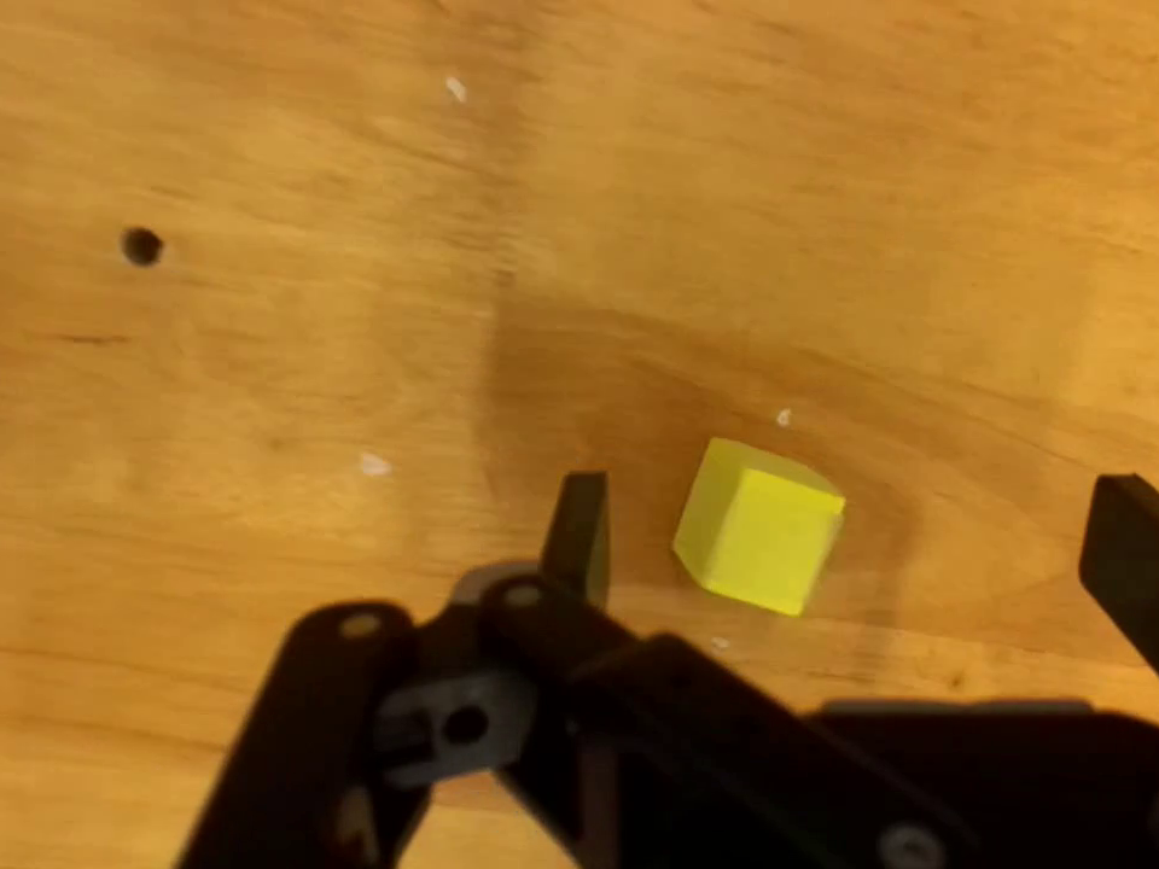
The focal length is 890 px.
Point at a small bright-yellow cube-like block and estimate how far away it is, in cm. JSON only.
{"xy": [758, 526], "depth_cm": 22.2}
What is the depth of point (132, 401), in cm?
22.6
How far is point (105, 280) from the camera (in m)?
0.22
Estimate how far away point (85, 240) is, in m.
0.22
